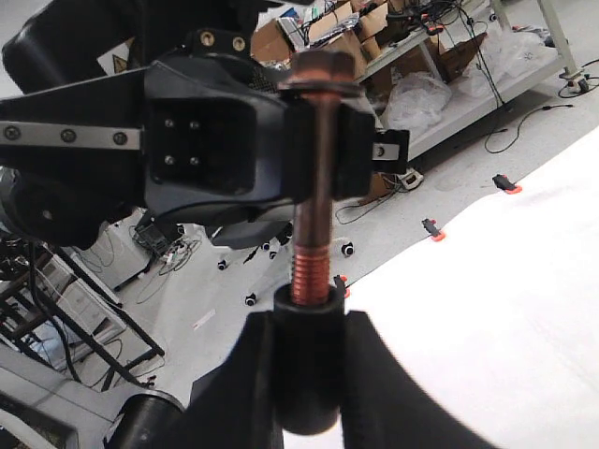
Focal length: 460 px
[request] Guess how far the black sleeve at (307, 373) is from the lens.
A. 61 millimeters
B. 171 millimeters
C. 102 millimeters
[reply] C
[request] Guess how far the point at (552, 400) is from the lens.
A. 711 millimeters
B. 1250 millimeters
C. 405 millimeters
[reply] C
[request] Guess how far the point at (401, 310) is from the lens.
A. 1921 millimeters
B. 1081 millimeters
C. 342 millimeters
D. 608 millimeters
[reply] D
[request] Guess how far the point at (484, 186) is from the lens.
A. 4419 millimeters
B. 8986 millimeters
C. 2173 millimeters
[reply] C
